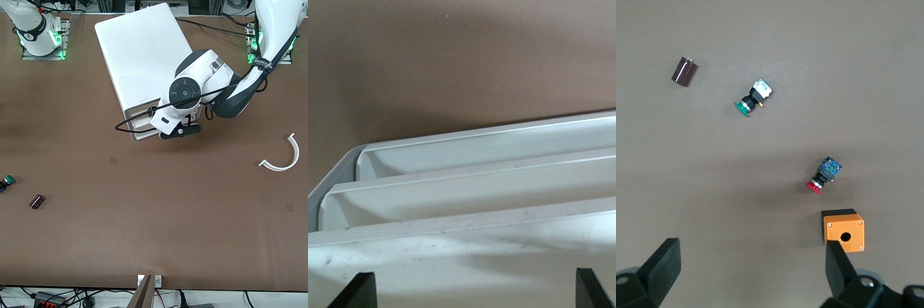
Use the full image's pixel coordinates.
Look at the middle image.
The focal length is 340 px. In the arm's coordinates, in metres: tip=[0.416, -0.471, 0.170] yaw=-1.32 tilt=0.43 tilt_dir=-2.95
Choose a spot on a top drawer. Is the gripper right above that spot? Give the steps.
Top drawer: at (498, 237)
Going straight down, the gripper lands at: (480, 248)
Error right in the image ≈ 0.010 m
Error up in the image ≈ 0.007 m
Image right, in the arm's axes = (cos(yaw), sin(yaw)) = (cos(-1.32), sin(-1.32)) = (0.248, -0.969)
Image up, in the arm's axes = (-sin(yaw), cos(yaw)) = (0.969, 0.248)
Move = error right * image right + error up * image up = 0.010 * (0.248, -0.969) + 0.007 * (0.969, 0.248) = (0.009, -0.008) m
Goal = tip + move = (0.416, -0.471) + (0.009, -0.008) = (0.425, -0.479) m
Length of the move = sqrt(0.009^2 + (-0.008)^2) = 0.012 m
Lined up (within 0.02 m)? 0.012 < 0.02, so yes
